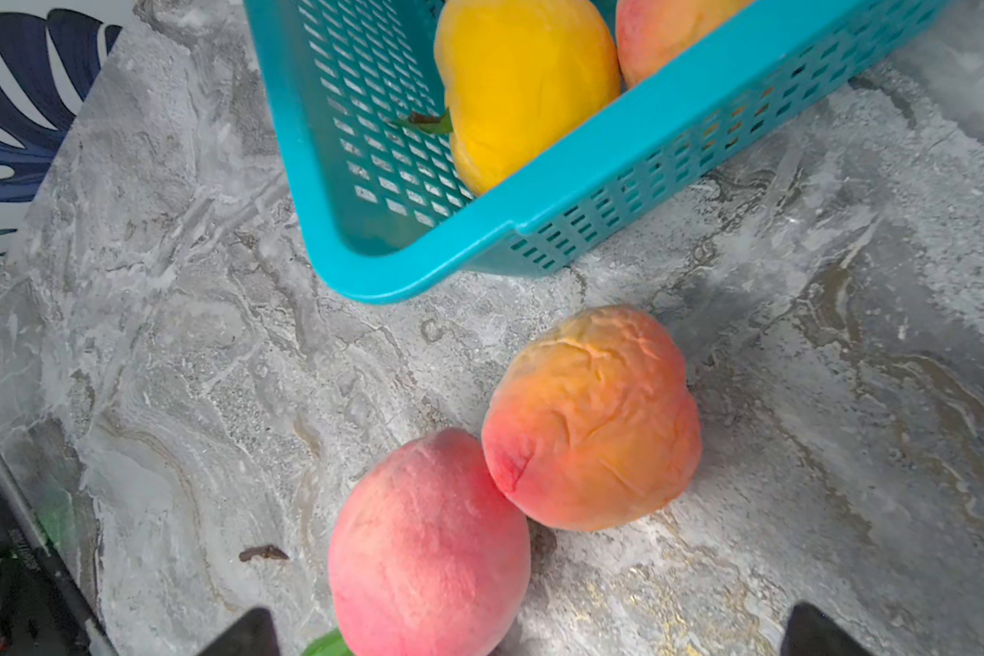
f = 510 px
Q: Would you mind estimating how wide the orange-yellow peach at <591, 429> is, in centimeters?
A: 6.7 cm.
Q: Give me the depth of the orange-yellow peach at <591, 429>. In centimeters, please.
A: 15.2 cm.
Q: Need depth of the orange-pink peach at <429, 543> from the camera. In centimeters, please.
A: 16.0 cm.
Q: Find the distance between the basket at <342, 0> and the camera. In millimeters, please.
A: 248 mm.
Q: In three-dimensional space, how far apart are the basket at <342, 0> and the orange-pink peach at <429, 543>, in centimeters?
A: 23.8 cm.
